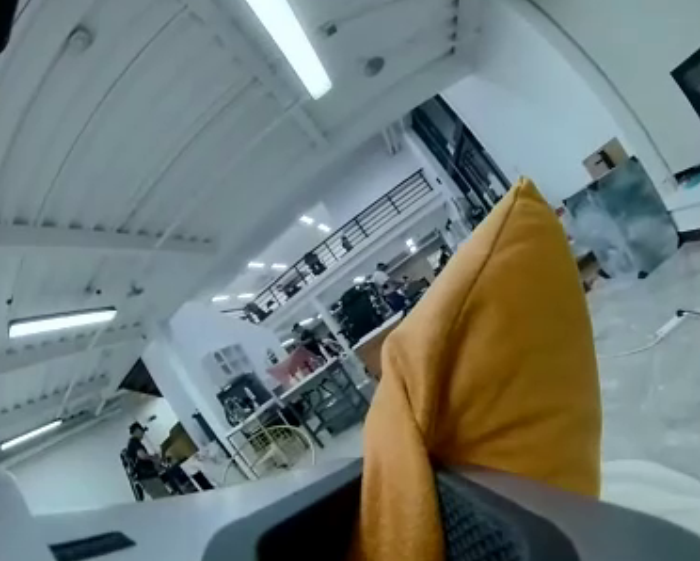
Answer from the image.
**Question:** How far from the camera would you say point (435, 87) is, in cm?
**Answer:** The distance from the camera to point (435, 87) is 293 centimetres.

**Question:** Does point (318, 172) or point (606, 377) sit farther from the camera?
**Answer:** When point (318, 172) and point (606, 377) are compared by camera distance, the farther is point (318, 172).

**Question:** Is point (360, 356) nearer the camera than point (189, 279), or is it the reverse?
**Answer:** Comparing how far point (360, 356) and point (189, 279) are from the camera, the nearer is point (360, 356).

